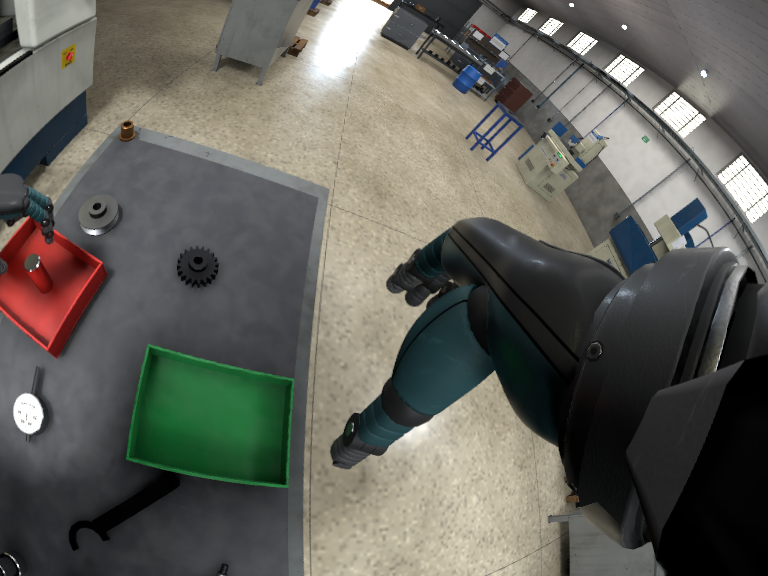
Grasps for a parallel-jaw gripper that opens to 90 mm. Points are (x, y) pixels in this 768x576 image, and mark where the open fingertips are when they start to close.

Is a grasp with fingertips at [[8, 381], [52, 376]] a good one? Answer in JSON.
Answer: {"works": false, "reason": "off_balance"}

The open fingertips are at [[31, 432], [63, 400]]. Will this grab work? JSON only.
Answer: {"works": false, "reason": "finger_hits_object"}

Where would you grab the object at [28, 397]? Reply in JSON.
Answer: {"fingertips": [[11, 414], [56, 409]]}

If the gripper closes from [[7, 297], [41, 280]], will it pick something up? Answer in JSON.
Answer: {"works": false, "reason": "finger_hits_object"}

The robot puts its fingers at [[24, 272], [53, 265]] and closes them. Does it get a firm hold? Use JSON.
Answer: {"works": true}

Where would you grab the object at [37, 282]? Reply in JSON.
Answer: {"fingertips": [[27, 284], [50, 263]]}

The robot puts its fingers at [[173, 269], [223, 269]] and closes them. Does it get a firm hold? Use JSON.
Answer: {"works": true}

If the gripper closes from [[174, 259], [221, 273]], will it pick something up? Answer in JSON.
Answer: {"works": true}

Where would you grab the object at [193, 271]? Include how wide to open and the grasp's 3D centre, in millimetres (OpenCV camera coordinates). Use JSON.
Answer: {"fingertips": [[172, 266], [223, 269]], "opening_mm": 90, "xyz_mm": [-310, -33, 465]}

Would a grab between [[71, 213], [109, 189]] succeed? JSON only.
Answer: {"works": false, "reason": "slips"}

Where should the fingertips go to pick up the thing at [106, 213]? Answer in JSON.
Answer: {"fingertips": [[77, 223], [120, 208]]}

